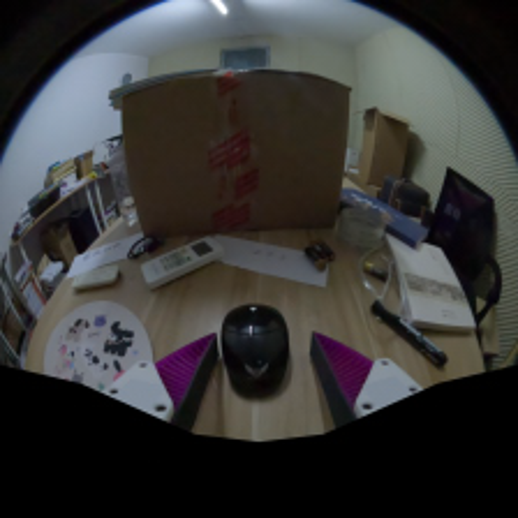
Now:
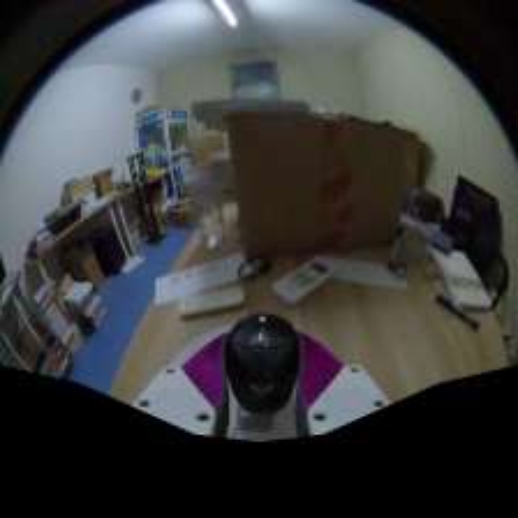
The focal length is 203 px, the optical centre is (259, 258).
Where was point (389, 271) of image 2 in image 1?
[306, 259]
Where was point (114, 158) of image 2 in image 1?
[97, 140]
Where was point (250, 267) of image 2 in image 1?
[141, 245]
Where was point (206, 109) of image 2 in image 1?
[116, 95]
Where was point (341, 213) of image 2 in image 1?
[241, 184]
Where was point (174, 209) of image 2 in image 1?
hidden
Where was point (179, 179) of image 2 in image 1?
hidden
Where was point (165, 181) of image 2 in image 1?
hidden
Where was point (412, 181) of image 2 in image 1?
[398, 172]
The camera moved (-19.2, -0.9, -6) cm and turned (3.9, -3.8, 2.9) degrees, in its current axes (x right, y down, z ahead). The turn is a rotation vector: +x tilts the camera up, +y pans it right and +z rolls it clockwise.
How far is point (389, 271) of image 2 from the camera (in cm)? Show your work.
Match in image 1: (306, 259)
Lens distortion: too large to triangulate
Estimated depth ≈ 38.3 cm
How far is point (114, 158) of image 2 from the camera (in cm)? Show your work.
Match in image 1: (97, 140)
Lens distortion: too large to triangulate
Estimated depth ≈ 207.3 cm
